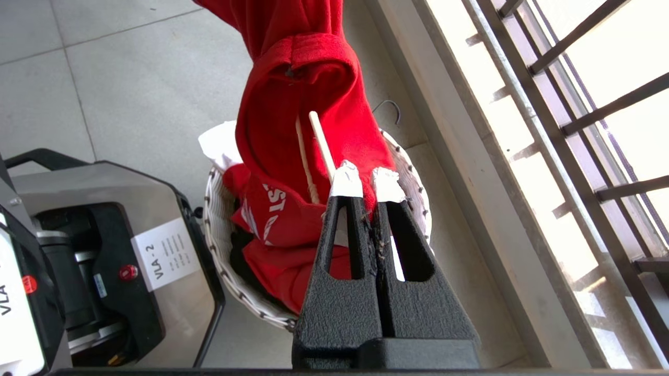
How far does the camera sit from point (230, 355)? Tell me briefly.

From where the picture was taken, point (230, 355) is about 79.1 centimeters away.

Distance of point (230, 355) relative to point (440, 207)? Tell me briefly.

Point (230, 355) lies at a distance from point (440, 207) of about 64.2 centimeters.

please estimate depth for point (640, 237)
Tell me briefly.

Point (640, 237) is at a depth of 55.2 centimeters.

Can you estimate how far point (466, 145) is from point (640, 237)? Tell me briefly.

The 3D distance between point (640, 237) and point (466, 145) comes to 34.8 centimeters.

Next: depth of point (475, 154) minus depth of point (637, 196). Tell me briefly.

The extra depth of point (475, 154) over point (637, 196) is 21.3 centimeters.

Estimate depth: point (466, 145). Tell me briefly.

In this image, the depth of point (466, 145) is roughly 77.0 centimeters.

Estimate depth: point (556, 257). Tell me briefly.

The estimated depth of point (556, 257) from the camera is 62.3 centimeters.

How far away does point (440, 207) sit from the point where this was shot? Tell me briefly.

Seen from the camera, point (440, 207) lies at a depth of 90.8 centimeters.

